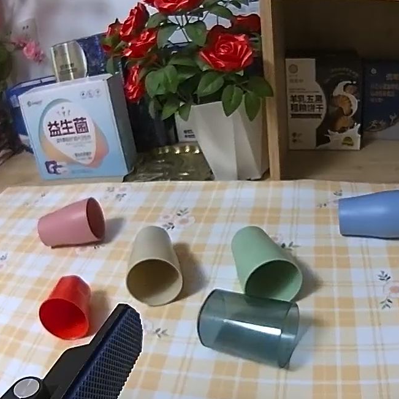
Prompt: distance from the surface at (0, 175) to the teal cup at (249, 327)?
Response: 1013 mm.

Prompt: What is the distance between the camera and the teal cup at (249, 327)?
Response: 348 mm.

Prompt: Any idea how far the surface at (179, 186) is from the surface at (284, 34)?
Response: 401 mm.

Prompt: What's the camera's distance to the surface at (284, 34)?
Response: 762 mm.

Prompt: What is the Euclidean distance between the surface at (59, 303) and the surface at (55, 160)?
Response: 550 mm.

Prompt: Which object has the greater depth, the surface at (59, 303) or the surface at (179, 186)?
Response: The surface at (179, 186).

